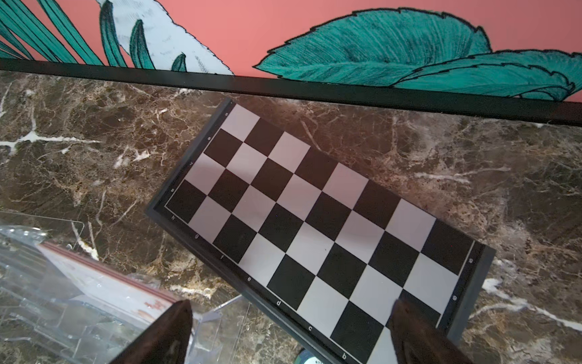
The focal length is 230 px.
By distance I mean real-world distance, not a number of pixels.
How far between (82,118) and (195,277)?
0.789 feet

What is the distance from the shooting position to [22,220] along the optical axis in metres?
0.25

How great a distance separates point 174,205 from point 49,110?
25.4cm

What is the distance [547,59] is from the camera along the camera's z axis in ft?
0.68

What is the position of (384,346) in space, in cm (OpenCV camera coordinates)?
(6.3, 10.3, 15.1)

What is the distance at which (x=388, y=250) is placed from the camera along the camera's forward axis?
16.7 centimetres

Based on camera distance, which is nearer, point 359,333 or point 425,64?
point 359,333

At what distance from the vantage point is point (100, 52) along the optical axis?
0.999ft

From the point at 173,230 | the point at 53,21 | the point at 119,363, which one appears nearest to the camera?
the point at 119,363

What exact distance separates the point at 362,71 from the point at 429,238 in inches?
7.11

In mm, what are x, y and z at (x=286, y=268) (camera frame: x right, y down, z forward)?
(-3, 61, 171)

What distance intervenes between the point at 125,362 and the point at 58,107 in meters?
0.37

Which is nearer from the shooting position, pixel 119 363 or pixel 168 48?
pixel 119 363

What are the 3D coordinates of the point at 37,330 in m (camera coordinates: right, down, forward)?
(-0.246, 0.134, 0.214)

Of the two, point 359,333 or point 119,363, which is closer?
point 119,363

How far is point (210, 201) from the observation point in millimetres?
191

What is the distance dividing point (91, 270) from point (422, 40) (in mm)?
293

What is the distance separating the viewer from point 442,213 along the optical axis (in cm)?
20.4

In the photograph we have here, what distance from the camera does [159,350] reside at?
70 millimetres

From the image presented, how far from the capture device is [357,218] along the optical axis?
0.17 meters

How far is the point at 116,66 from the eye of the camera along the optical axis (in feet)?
1.07

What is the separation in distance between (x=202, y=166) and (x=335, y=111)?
145 millimetres

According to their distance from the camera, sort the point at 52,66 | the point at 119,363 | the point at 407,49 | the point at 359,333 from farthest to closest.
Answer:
the point at 52,66, the point at 407,49, the point at 359,333, the point at 119,363
